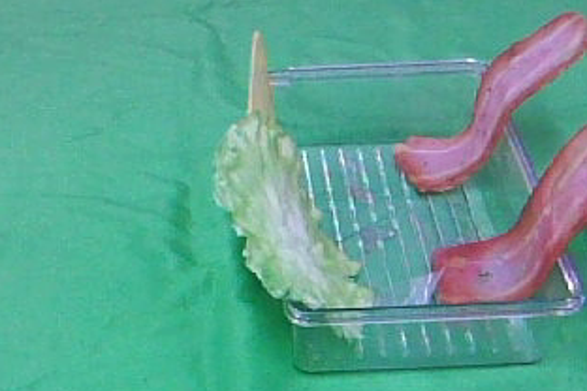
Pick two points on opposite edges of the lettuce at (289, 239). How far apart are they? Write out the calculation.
Real size ~ 9.5 cm
Opposite edges: (230, 129), (326, 307)
Size in the image = sqrt((326 - 230)**2 + (307 - 129)**2) = 202 px
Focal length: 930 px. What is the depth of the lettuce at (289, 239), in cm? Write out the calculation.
Depth = focal length * real size / size in the image = 930 * 9.5 / 202 = 43.7 cm
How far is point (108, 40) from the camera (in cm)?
64.4
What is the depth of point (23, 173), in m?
0.551
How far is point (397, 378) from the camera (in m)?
0.446
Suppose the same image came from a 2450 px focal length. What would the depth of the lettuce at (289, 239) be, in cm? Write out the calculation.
Depth = focal length * real size / size in the image = 2450 * 9.5 / 202 = 115.2 cm
